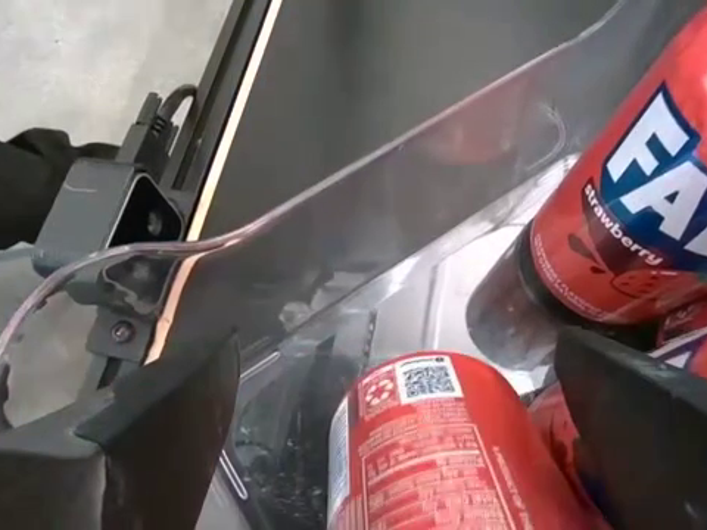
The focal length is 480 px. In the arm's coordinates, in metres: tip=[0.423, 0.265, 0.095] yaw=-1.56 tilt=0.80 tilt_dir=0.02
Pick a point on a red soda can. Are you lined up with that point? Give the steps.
Red soda can: pixel (678, 208)
Where the gripper would land if it went straight down: (381, 406)
Error right in the picture ≈ 0.072 m
Error up in the picture ≈ 0.035 m
Picture right, in the arm's axes = (cos(yaw), sin(yaw)) = (cos(-1.56), sin(-1.56)) = (0.011, -1.000)
Picture up, in the arm's axes = (-sin(yaw), cos(yaw)) = (1.000, 0.011)
Move = error right × picture right + error up × picture up = 0.072 × (0.011, -1.000) + 0.035 × (1.000, 0.011) = (0.036, -0.072) m
Goal = tip + move = (0.423, 0.265) + (0.036, -0.072) = (0.459, 0.193) m
Length of the move = √(0.036² + (-0.072)²) = 0.080 m
Lined up (within 0.02 m)? 0.080 ≥ 0.02, so no
